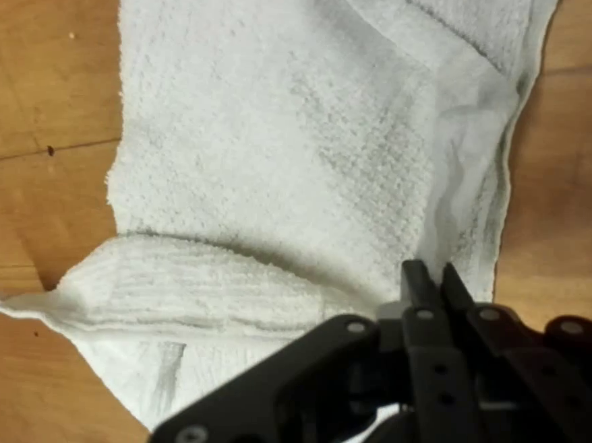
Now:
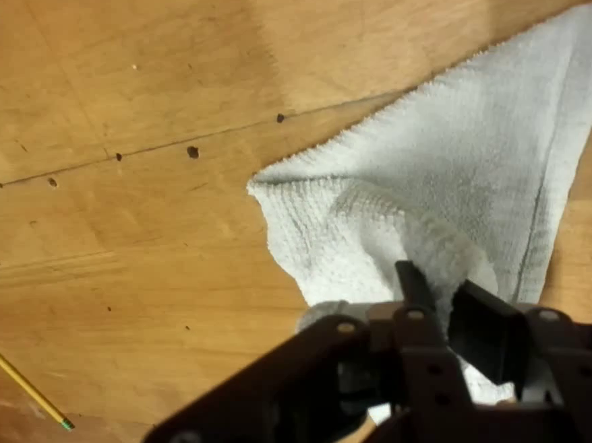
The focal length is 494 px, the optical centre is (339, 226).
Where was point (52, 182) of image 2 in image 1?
out of view
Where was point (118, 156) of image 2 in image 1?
[50, 150]
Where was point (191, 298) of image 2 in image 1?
hidden
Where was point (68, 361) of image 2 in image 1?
out of view
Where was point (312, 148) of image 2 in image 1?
hidden
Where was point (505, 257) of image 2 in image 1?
hidden
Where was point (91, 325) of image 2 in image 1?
[16, 350]
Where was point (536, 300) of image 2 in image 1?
hidden
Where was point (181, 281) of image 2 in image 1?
hidden
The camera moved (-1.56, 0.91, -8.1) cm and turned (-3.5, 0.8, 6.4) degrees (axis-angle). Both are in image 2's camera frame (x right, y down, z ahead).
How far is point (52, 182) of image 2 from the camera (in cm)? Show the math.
Same point in image 1: out of view, so can't triangulate
Depth ~ 41.8 cm
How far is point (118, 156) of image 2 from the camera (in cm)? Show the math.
Same point in image 1: (50, 150)
Lens distortion: small
Corrected for the turn = (50, 150) rotated by (3.5, -0.8, -6.4) degrees = (29, 152)
Disparity in x = 29 - 118 = -89 px
Pixels from centre = 29 - 339 = -310 px
Depth = (focal length * move right - pixels from centre * move ahead) / disparity = (494 * (-1.56) - (-310) * (-8.1)) / (-89) = (-770.64 - 2511) / (-89) = -3281.64 / (-89) = 36.9 cm
